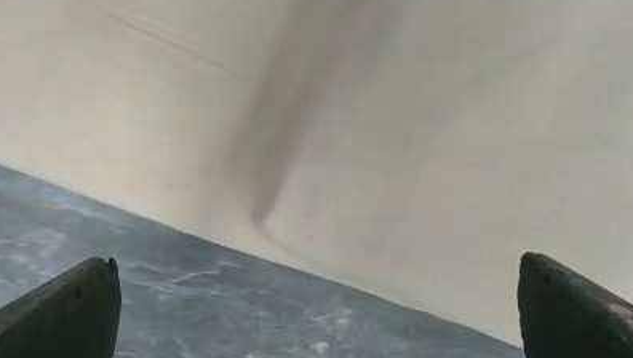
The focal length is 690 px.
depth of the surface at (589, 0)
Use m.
0.197

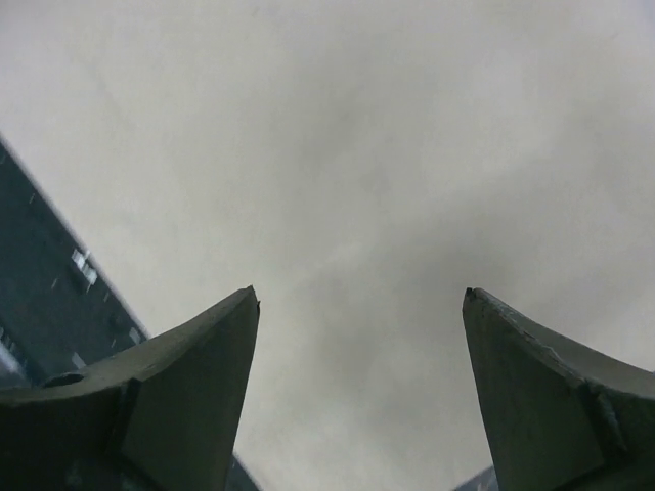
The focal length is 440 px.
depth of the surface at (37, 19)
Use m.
0.196

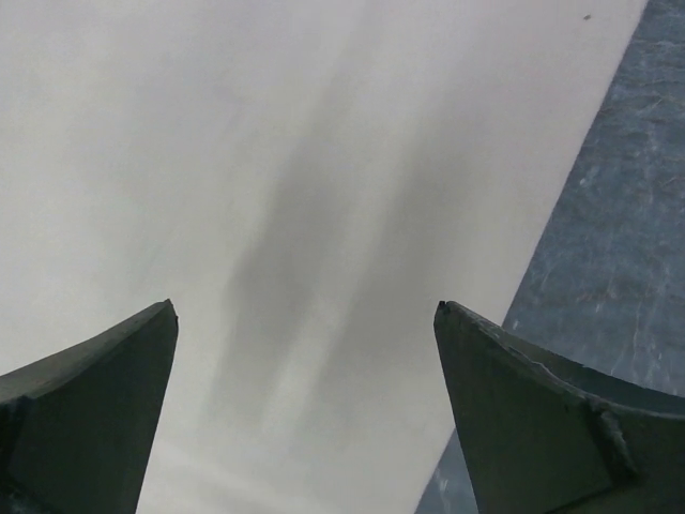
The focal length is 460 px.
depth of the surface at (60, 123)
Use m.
0.179

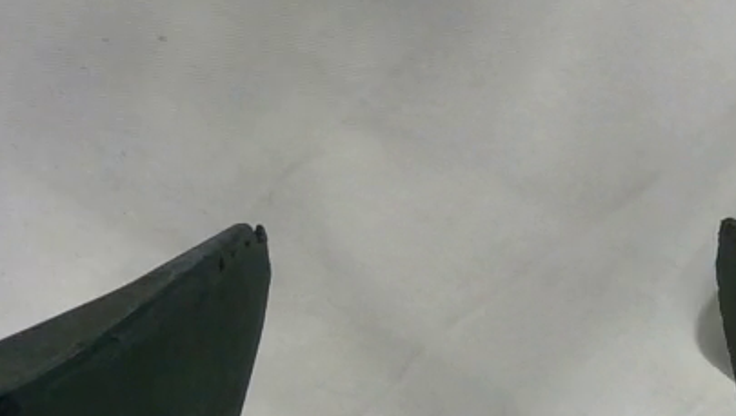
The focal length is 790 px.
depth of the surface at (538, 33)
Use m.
0.196

